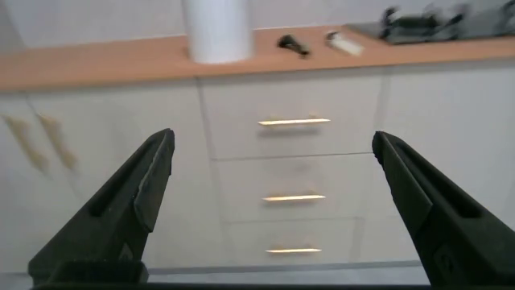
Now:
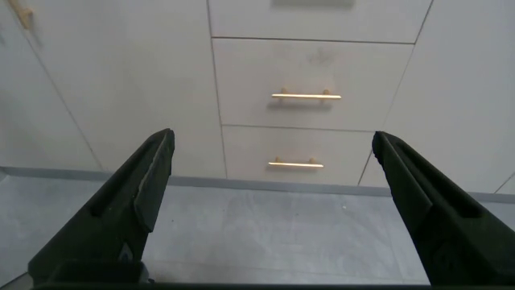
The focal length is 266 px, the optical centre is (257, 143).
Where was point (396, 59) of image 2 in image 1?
[362, 165]
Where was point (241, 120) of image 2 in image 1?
[242, 218]
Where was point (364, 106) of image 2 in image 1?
[345, 199]
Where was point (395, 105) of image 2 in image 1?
[370, 196]
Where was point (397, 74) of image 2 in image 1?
[366, 175]
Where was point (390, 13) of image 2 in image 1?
[351, 136]
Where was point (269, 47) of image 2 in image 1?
[261, 165]
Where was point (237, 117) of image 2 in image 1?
[239, 216]
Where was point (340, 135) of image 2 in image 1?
[329, 223]
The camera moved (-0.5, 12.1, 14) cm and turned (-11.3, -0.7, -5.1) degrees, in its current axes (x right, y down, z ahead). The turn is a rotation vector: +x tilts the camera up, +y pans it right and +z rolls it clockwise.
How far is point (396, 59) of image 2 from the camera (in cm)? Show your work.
Same point in image 1: (362, 165)
Lens distortion: small
With the camera's turn undone = (362, 165) rotated by (11.3, 0.7, 5.1) degrees = (366, 122)
Parallax in y = 122 − 59 = 63 px
Pixels from centre = 122 − 143 = -21 px
Depth = (focal length × move down − pixels from centre × move ahead) ÷ parallax = (266 × 12.1 − (-21) × 14) ÷ 63 = (3218.6 − (-294)) ÷ 63 = 3512.6 ÷ 63 = 55.8 cm
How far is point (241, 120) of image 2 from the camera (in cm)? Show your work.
Same point in image 1: (242, 218)
Lens distortion: small
With the camera's turn undone = (242, 218) rotated by (11.3, 0.7, 5.1) degrees = (242, 162)
Parallax in y = 162 − 120 = 42 px
Pixels from centre = 162 − 143 = 19 px
Depth = (focal length × move down − pixels from centre × move ahead) ÷ parallax = (266 × 12.1 − 19 × 14) ÷ 42 = (3218.6 − 266) ÷ 42 = 2952.6 ÷ 42 = 70.3 cm
